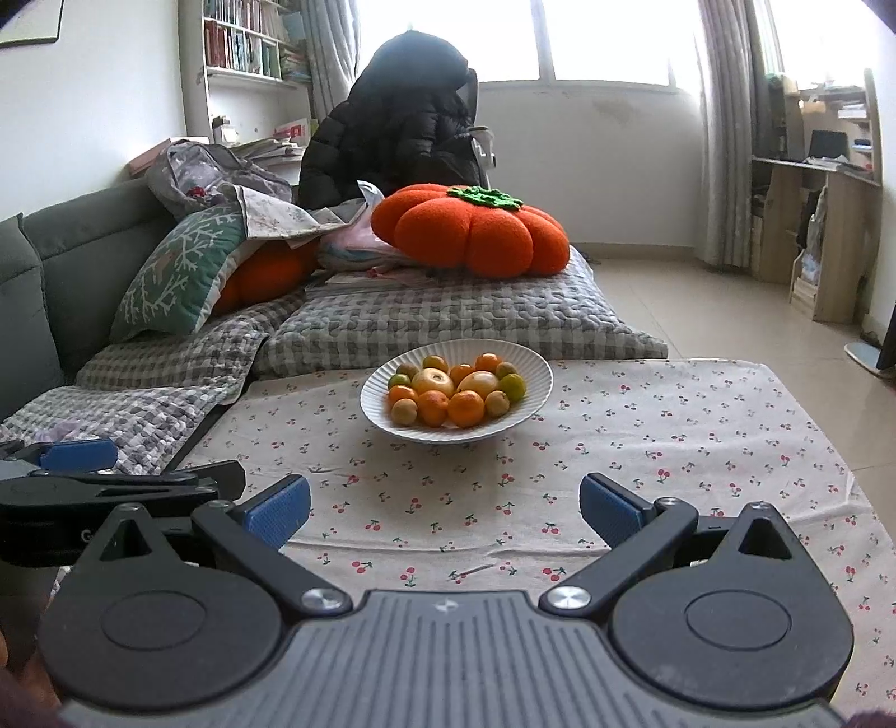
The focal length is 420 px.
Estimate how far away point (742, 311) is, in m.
1.527
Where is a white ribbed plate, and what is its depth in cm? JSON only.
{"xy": [530, 365], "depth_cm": 48.6}
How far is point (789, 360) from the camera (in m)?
1.136
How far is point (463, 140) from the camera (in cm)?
116.4
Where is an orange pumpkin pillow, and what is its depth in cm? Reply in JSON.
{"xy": [440, 225], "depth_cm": 63.1}
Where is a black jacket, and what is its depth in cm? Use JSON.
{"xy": [399, 130], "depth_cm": 123.8}
